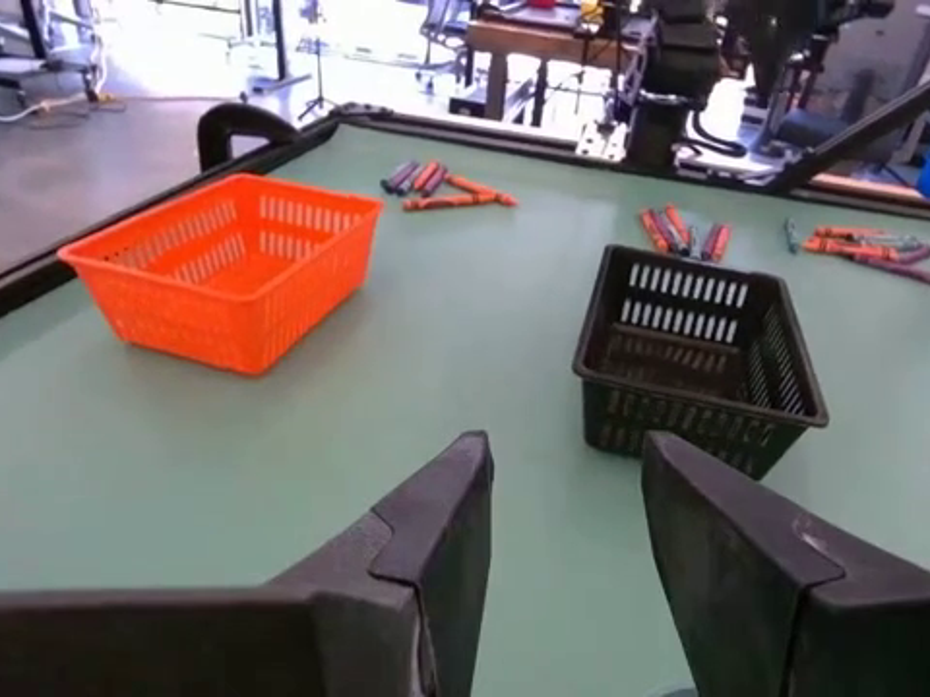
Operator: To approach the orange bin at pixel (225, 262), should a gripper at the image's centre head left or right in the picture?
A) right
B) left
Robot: B
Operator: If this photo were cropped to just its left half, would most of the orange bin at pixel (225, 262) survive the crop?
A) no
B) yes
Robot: B
